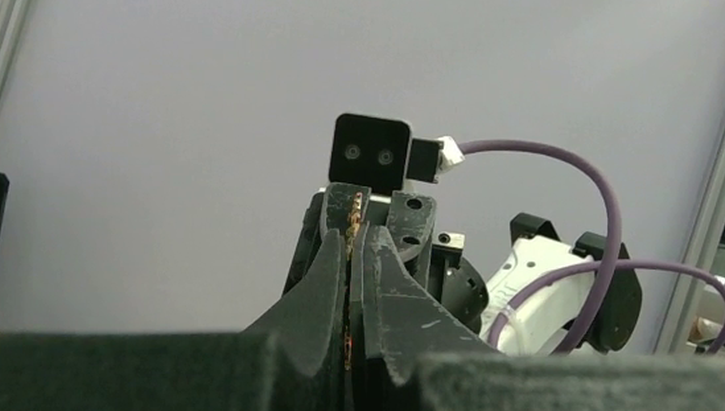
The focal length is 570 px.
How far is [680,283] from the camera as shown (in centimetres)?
75.3

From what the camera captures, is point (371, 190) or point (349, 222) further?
point (371, 190)

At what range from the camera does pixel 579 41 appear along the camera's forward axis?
2.515 feet

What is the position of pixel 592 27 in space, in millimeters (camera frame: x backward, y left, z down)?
(-764, -314, -244)

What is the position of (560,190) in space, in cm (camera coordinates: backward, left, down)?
(-77.7, -26.9, -2.1)

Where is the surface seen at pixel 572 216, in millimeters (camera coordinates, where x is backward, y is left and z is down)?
(-778, -285, 13)

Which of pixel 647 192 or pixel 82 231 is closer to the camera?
pixel 647 192

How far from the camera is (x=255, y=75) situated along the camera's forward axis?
80.4 cm

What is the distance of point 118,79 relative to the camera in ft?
2.693

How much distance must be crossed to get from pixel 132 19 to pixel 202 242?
13.45 inches

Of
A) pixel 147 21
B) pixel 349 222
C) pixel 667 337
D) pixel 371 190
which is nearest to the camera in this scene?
pixel 349 222

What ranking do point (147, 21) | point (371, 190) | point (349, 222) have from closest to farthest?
point (349, 222), point (371, 190), point (147, 21)

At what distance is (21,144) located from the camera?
83.8 centimetres

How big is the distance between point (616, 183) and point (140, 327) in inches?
27.76

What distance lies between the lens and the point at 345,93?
0.796 m

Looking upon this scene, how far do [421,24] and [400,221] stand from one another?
1.924 feet

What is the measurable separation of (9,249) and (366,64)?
0.598 m

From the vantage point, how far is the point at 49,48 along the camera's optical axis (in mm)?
825

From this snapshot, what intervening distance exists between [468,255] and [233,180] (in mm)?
348

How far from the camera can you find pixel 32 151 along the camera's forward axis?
2.750 ft

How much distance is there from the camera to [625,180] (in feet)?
2.548

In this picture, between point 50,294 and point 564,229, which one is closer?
point 564,229

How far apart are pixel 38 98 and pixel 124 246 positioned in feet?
0.838
